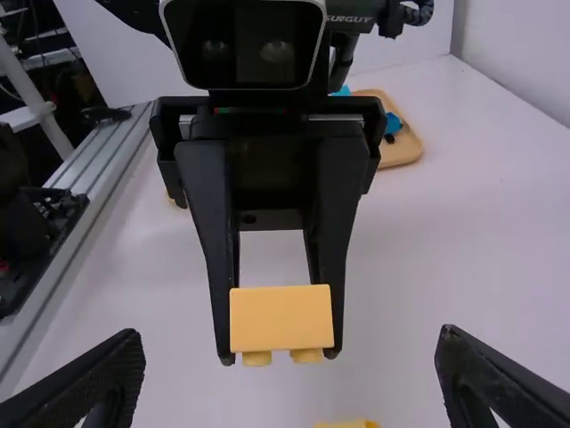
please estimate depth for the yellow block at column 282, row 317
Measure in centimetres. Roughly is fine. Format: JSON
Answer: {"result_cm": 11}
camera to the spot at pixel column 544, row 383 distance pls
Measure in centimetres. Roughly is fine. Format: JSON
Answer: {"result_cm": 6}
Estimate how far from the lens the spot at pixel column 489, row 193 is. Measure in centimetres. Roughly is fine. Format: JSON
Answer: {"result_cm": 40}
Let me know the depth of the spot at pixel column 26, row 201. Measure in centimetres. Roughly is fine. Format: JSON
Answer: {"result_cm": 39}
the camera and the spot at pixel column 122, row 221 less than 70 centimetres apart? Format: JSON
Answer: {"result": true}
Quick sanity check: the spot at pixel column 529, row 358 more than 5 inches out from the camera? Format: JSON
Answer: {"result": true}
